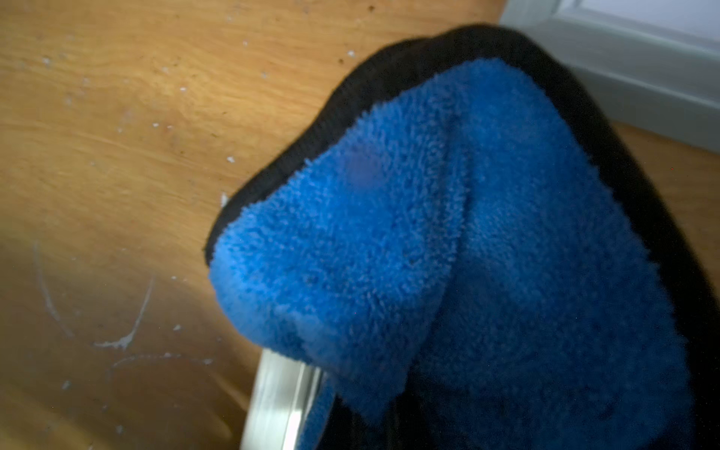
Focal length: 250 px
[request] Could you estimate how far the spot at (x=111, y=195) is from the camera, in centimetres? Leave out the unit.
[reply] 15.0
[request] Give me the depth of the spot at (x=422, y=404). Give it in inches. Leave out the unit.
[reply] 2.9
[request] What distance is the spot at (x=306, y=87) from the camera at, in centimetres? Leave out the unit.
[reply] 12.8
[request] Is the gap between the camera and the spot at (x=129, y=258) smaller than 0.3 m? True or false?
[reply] true
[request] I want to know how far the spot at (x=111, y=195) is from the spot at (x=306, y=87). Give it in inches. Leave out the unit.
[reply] 5.2
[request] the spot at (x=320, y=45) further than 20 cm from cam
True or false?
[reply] false
